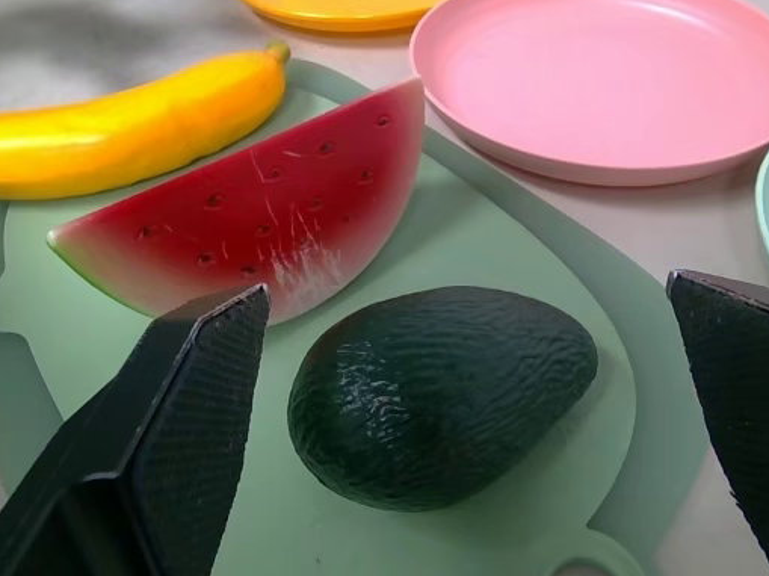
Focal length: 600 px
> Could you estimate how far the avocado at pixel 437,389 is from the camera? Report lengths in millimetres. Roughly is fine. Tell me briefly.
Around 136 millimetres.
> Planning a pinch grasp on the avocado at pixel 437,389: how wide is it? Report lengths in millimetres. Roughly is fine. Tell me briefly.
72 millimetres, roughly.
